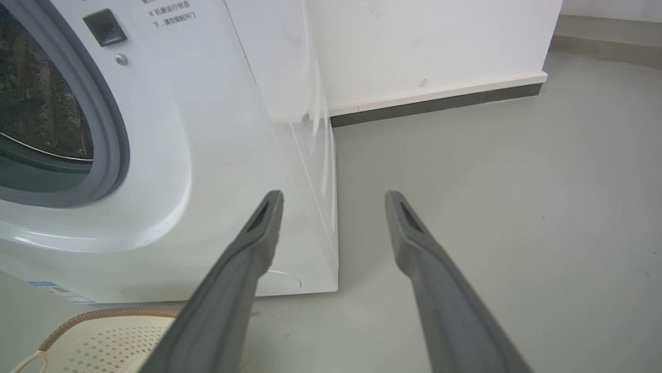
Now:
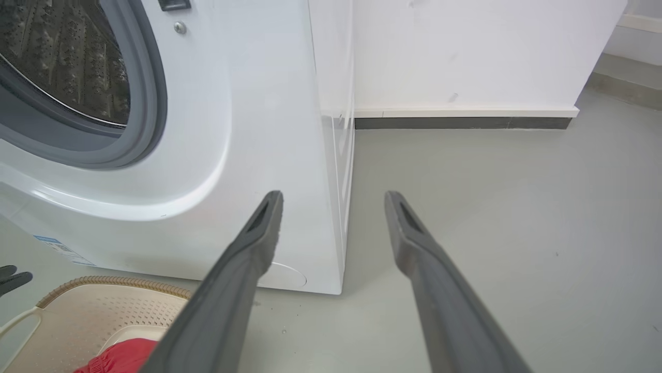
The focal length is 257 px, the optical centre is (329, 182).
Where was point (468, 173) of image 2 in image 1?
[448, 153]
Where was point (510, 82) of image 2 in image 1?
[476, 58]
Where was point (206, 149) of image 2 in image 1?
[173, 171]
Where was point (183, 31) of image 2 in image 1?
[124, 62]
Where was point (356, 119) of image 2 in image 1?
[332, 118]
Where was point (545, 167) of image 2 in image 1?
[522, 135]
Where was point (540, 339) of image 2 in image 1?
[537, 303]
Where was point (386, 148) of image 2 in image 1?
[366, 142]
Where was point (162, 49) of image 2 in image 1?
[110, 82]
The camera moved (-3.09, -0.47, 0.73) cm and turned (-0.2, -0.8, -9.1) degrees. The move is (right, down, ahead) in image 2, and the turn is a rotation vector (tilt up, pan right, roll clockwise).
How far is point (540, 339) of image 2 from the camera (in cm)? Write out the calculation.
In image 1: (537, 303)
Lens distortion: too large to triangulate
Estimated depth ≈ 40.4 cm
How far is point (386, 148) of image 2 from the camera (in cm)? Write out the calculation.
In image 1: (366, 142)
Lens distortion: small
With the camera's turn undone = (366, 142) rotated by (0.2, 0.8, 9.1) degrees = (376, 148)
Shift in x = 376 - 386 = -10 px
Pixels from centre = 376 - 329 = 47 px
Depth = (focal length * move right - pixels from centre * move ahead) / shift = (257 * (-3.09) - 47 * 0.73) / (-10) = (-794.13 - 34.31) / (-10) = -828.44 / (-10) = 82.8 cm
